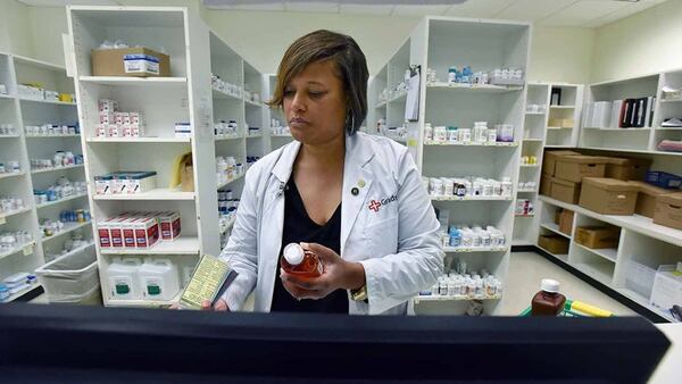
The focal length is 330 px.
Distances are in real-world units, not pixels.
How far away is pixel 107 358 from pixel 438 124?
2781mm

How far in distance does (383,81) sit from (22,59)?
14.1ft

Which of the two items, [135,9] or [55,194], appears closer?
[135,9]

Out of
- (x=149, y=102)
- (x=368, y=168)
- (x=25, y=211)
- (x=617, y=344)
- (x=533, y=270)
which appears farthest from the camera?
(x=533, y=270)

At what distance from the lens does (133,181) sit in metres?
2.33

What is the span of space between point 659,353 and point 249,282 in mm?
974

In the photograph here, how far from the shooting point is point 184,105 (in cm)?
248

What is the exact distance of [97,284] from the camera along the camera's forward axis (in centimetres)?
241

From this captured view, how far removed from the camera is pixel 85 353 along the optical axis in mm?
294

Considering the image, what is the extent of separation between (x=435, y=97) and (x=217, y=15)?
393 centimetres

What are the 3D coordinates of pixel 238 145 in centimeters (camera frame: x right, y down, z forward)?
(-113, -51, 366)

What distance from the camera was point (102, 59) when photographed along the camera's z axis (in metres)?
2.18

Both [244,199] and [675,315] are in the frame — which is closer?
[244,199]

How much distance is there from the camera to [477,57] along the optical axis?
2729 mm

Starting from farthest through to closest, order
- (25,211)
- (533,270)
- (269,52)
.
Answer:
(269,52) > (533,270) > (25,211)

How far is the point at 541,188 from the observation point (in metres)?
4.82

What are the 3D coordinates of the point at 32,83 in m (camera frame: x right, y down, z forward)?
(-3.62, -1.27, 3.91)

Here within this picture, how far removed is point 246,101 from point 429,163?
2.24m

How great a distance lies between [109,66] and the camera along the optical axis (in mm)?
2182

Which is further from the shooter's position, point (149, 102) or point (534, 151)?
point (534, 151)

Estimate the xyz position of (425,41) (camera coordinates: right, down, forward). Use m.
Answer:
(0.60, -1.07, 2.37)

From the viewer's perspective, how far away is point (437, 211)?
277cm

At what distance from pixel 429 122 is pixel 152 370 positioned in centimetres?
274
